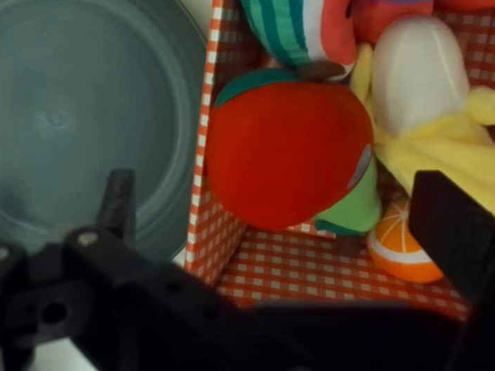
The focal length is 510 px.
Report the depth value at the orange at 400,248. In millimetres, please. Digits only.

295

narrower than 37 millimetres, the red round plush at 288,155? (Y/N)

N

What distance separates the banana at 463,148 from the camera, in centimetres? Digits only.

24.2

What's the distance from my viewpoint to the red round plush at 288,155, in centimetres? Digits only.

22.6

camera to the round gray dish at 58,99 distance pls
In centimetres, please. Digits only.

37.1

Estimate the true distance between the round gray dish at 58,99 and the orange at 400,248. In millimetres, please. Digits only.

244

